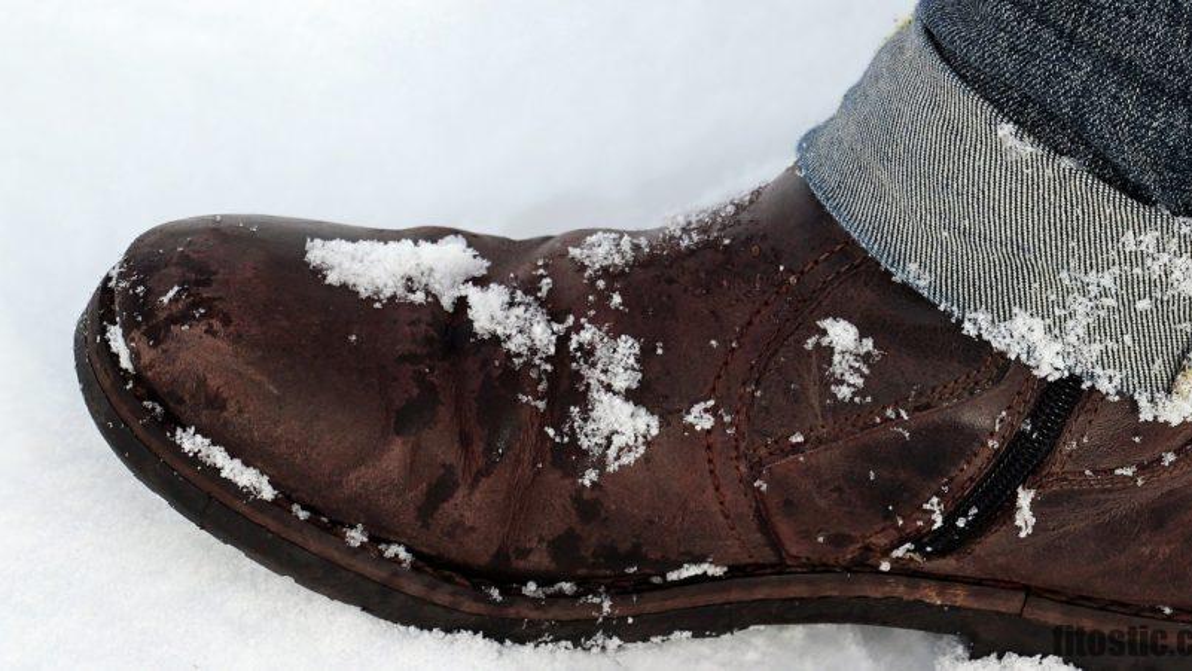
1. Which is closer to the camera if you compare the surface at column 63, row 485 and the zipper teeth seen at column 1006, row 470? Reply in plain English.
Checking the surface at column 63, row 485 against the zipper teeth seen at column 1006, row 470, the one with less depth is the zipper teeth seen at column 1006, row 470.
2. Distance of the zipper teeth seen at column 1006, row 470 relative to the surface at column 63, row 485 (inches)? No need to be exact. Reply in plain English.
Straight-line distance, the surface at column 63, row 485 to the zipper teeth seen at column 1006, row 470: 10 inches.
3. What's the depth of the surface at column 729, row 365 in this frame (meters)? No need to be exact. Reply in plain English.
The estimated depth of the surface at column 729, row 365 from the camera is 0.40 meters.
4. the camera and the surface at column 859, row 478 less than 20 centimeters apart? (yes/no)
no
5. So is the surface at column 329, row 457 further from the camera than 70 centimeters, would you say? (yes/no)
no
